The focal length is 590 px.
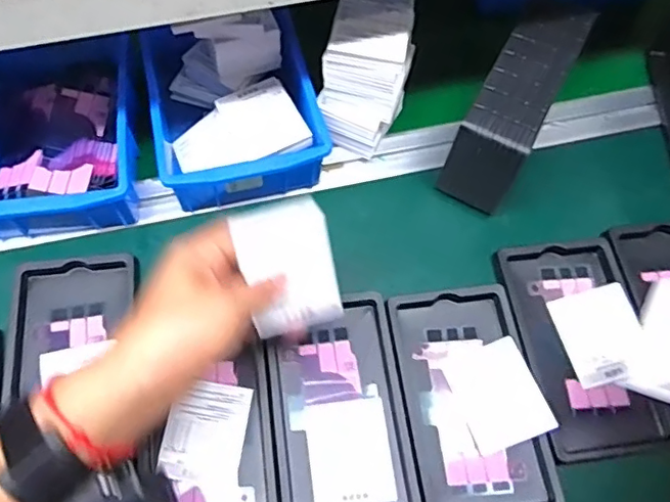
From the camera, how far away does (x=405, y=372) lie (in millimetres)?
453

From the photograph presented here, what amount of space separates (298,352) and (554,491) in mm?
197

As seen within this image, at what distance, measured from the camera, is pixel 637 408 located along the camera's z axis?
457 millimetres

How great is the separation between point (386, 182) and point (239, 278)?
0.21 metres

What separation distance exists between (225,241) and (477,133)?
0.658 feet

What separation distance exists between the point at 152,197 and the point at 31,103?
0.14 m

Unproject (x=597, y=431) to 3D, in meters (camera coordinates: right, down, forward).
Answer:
(0.184, 0.126, 0.442)

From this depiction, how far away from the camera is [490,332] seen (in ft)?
1.53

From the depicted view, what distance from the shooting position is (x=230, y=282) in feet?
1.15

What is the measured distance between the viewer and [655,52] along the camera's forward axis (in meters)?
0.57

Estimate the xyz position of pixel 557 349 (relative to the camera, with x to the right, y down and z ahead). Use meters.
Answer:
(0.168, 0.073, 0.470)

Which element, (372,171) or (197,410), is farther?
(372,171)

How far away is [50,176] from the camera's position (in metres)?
0.46

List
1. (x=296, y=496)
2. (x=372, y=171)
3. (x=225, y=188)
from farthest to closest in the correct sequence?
(x=372, y=171) > (x=225, y=188) > (x=296, y=496)

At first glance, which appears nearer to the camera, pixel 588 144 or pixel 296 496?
pixel 296 496

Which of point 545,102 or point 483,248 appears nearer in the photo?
point 545,102

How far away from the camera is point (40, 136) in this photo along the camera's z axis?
47.7cm

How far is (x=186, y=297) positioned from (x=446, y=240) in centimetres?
27.2

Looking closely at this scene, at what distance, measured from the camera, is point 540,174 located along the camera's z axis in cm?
52.5

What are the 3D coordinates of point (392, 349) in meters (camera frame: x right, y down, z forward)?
(0.041, 0.071, 0.447)

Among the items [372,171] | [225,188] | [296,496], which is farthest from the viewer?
[372,171]

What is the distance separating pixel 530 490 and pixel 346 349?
0.16m

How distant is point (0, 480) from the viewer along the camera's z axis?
0.953ft
